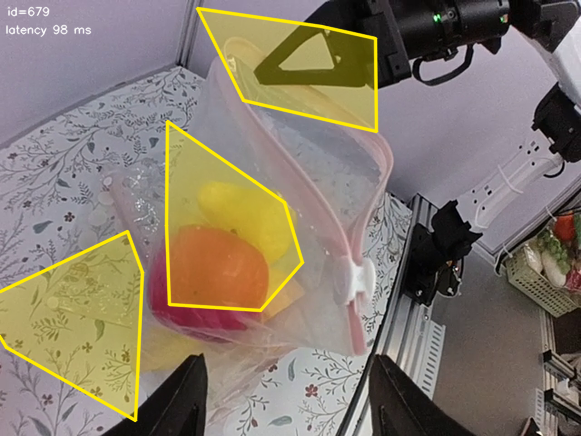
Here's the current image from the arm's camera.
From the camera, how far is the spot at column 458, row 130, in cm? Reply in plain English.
The spot at column 458, row 130 lies at roughly 60.3cm from the camera.
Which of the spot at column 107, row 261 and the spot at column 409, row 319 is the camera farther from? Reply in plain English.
Of the spot at column 107, row 261 and the spot at column 409, row 319, the more distant from the viewpoint is the spot at column 409, row 319.
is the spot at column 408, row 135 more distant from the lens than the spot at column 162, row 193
yes
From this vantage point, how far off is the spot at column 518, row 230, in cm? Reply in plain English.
The spot at column 518, row 230 has a depth from the camera of 64.0cm.
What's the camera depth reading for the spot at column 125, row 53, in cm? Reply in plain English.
From where the picture was taken, the spot at column 125, row 53 is about 57.8cm away.
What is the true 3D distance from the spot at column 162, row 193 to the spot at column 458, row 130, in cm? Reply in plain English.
The distance from the spot at column 162, row 193 to the spot at column 458, row 130 is 61.4cm.
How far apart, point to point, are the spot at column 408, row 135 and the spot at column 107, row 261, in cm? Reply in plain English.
A straight line from the spot at column 408, row 135 to the spot at column 107, row 261 would be 64.3cm long.
